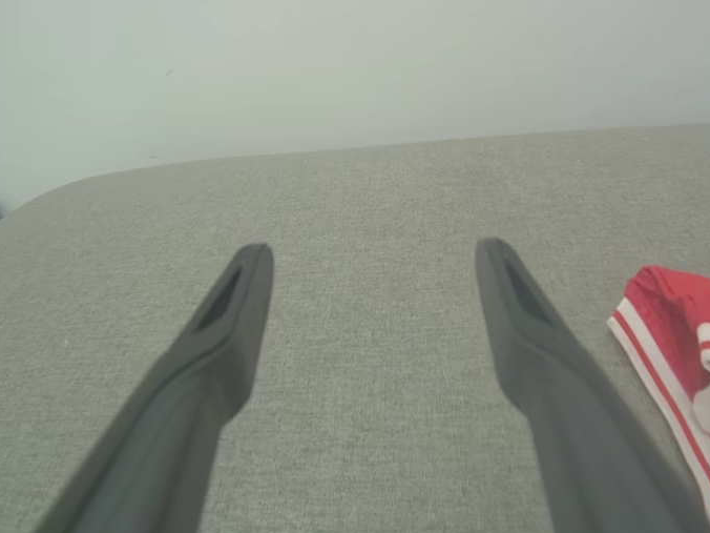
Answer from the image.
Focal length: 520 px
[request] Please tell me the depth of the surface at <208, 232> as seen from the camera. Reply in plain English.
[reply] Roughly 36.9 cm from the viewpoint.
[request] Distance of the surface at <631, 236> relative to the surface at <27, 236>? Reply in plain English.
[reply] Best guess: 44.3 cm.
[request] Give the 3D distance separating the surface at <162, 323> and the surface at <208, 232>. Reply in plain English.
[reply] Around 9.3 cm, point to point.
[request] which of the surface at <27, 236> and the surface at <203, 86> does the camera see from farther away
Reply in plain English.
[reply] the surface at <203, 86>
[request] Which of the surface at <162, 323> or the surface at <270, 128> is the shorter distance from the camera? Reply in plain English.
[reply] The surface at <162, 323>.
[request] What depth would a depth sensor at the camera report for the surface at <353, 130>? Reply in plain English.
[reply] 65.0 cm from the camera.
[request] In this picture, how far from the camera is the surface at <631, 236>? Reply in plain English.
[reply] It's 28.9 cm away.
